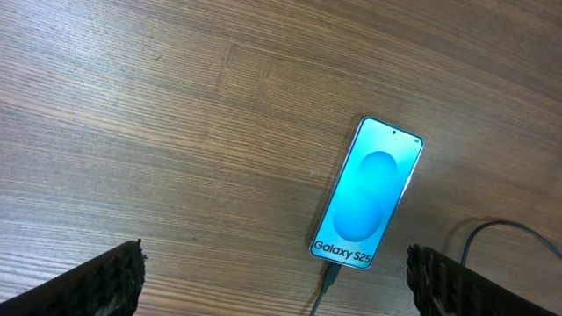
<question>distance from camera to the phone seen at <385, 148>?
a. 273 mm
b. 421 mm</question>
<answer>a. 273 mm</answer>
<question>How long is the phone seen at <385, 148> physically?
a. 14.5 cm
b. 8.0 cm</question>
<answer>a. 14.5 cm</answer>
